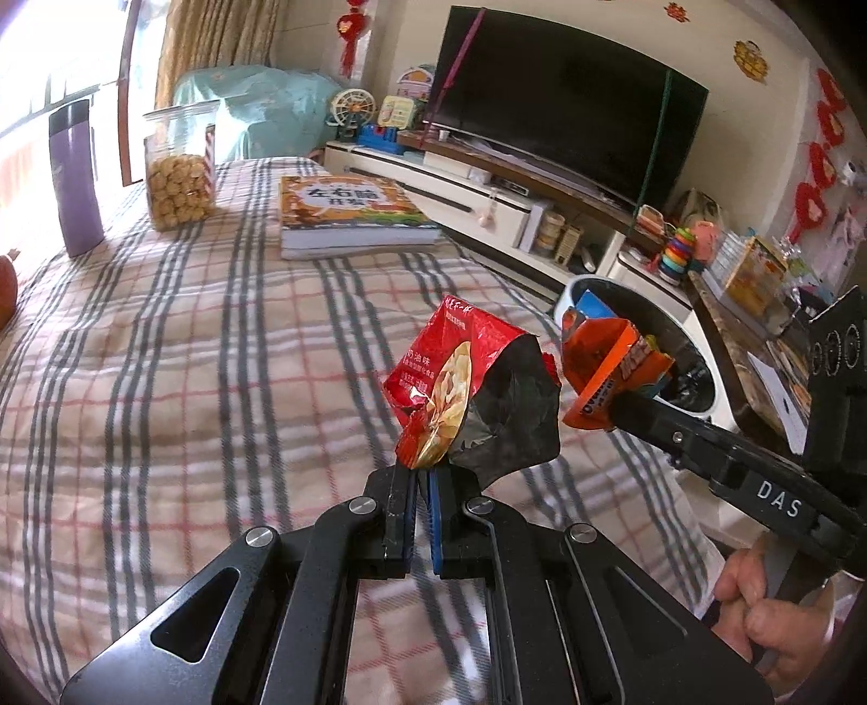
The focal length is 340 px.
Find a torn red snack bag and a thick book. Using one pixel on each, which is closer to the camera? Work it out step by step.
Torn red snack bag: at (474, 392), depth ≈ 9.0 cm
Thick book: at (323, 211), depth ≈ 30.8 cm
Compare the depths: 9.0 < 30.8
Closer to the camera: torn red snack bag
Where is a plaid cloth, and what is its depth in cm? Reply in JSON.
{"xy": [191, 392], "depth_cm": 16.2}
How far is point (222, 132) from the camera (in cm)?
119.9
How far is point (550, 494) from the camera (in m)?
0.166
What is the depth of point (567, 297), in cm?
28.1
